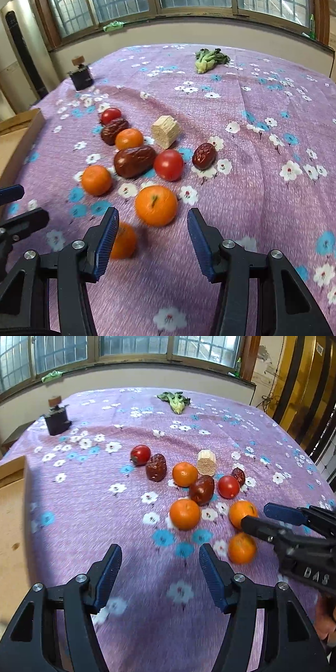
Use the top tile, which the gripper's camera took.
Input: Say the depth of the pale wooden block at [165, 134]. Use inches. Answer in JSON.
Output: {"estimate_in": 7.4}
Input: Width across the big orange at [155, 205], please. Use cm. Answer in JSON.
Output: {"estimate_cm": 3.6}
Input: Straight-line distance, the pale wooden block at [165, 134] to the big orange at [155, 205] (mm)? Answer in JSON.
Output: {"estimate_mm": 87}
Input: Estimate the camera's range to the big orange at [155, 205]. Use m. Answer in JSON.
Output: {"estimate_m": 0.133}
